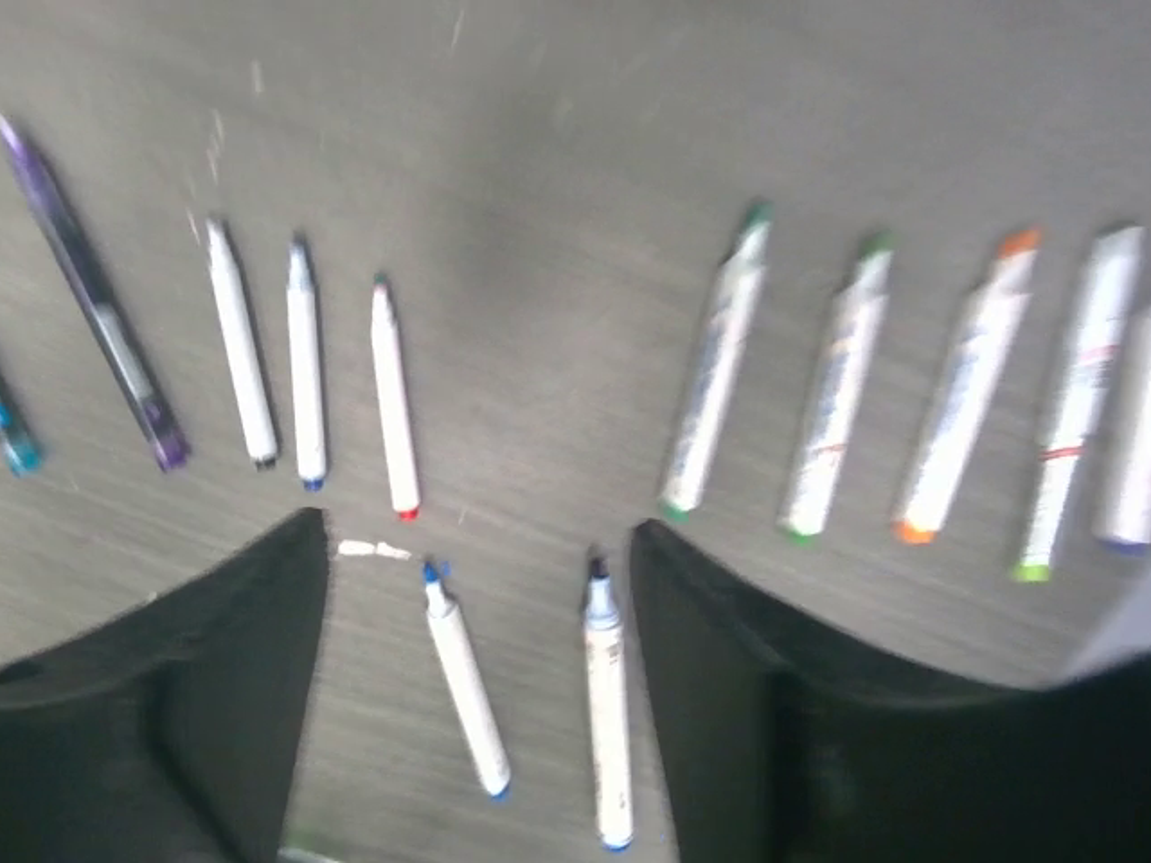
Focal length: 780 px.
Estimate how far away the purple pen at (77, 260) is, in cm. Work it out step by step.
True span ≈ 12.1 cm
Edge pixels: (8, 121), (179, 466)
Apparent span = √((179 - 8)² + (466 - 121)²) = 385 px
Distance from the camera = focal length × true span / apparent span = 780 × 12.1 / 385 = 24.5 cm
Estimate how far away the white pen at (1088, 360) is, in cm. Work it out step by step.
True span ≈ 13.4 cm
Edge pixels: (1030, 581), (1124, 226)
Apparent span = √((1124 - 1030)² + (581 - 226)²) = 367 px
Distance from the camera = focal length × true span / apparent span = 780 × 13.4 / 367 = 28.5 cm
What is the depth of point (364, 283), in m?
0.262
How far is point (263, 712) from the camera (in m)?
0.107
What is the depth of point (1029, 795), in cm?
4.4
